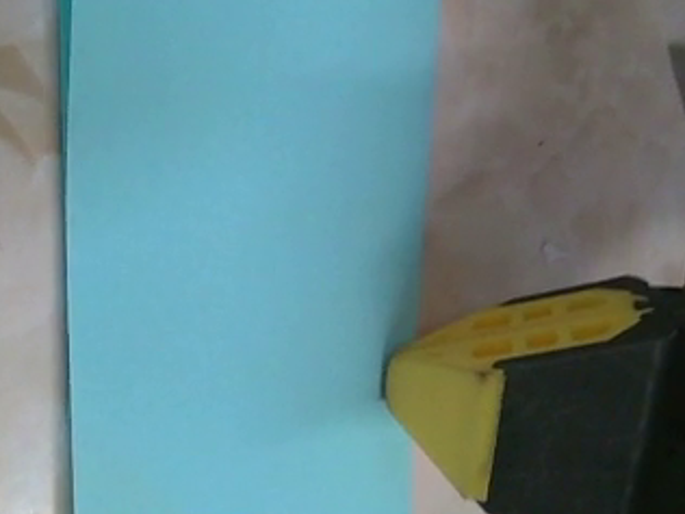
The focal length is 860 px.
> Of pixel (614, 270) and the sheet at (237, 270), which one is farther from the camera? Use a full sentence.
When the sheet at (237, 270) and pixel (614, 270) are compared by camera distance, the farther is pixel (614, 270).
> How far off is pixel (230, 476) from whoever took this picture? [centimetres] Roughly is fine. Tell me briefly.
Looking through the camera, pixel (230, 476) is about 19 centimetres away.
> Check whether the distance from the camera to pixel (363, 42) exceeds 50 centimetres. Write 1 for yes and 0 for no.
0
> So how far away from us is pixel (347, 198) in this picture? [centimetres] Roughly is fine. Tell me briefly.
The distance from the camera to pixel (347, 198) is 21 centimetres.
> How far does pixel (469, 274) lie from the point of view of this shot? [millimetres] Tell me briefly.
Measured from the camera, pixel (469, 274) is 240 millimetres away.
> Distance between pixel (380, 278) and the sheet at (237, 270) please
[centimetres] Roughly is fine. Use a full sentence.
As the crow flies, pixel (380, 278) to the sheet at (237, 270) is 4 centimetres.
